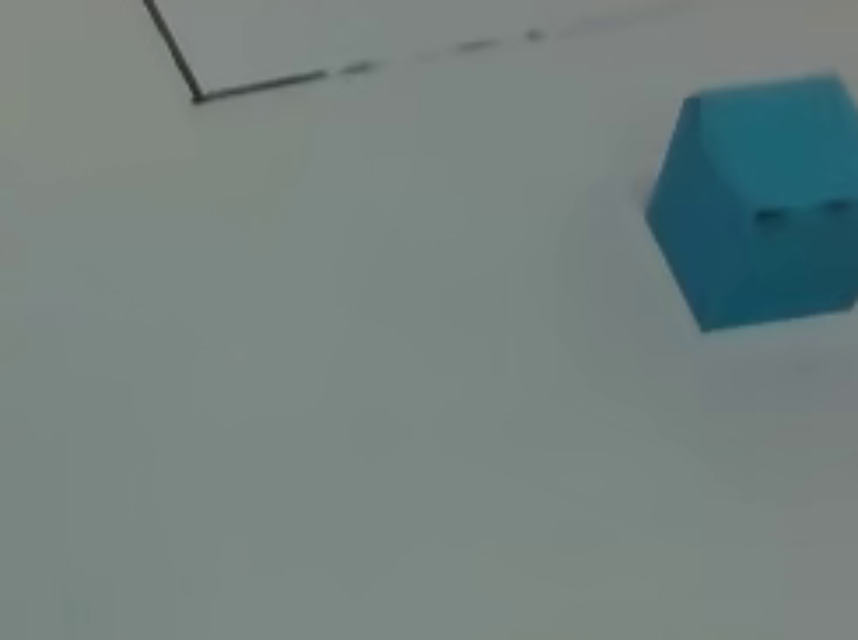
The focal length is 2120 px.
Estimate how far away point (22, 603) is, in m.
0.447
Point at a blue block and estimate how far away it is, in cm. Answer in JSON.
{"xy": [779, 197], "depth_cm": 47.9}
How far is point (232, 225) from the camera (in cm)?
51.5
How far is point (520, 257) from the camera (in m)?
0.514
